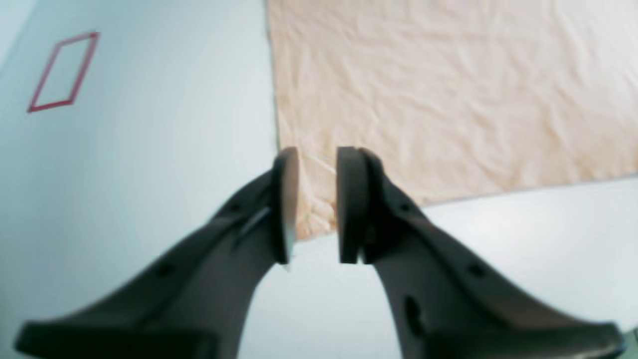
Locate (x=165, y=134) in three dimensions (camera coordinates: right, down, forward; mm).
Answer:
(-204, -61, 347)

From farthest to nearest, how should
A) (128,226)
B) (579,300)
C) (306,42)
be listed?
(306,42) > (128,226) > (579,300)

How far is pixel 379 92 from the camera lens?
334mm

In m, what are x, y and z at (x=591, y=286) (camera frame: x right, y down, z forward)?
(0.221, 0.086, 0.220)

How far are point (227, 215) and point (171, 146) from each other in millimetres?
307

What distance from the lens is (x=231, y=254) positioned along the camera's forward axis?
73mm

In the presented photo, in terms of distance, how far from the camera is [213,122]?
346 mm

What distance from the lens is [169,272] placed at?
60mm

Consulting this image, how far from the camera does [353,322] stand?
0.231 metres

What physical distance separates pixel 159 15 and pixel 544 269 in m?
0.638

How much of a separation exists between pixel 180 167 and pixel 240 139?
7.8 centimetres

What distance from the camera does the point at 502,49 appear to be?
34.2cm

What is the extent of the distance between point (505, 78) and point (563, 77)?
6.4cm

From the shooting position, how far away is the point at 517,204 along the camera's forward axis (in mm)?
258

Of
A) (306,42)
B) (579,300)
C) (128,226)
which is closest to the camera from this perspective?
(579,300)

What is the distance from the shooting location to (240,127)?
33.7 centimetres

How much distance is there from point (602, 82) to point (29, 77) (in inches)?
32.19

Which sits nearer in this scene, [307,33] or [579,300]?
[579,300]

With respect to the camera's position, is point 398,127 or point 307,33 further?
point 307,33

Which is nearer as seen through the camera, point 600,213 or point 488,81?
point 600,213

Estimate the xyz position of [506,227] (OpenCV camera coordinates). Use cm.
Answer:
(16.9, 4.2, 24.9)

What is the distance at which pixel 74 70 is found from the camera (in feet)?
1.396

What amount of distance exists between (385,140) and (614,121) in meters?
0.243
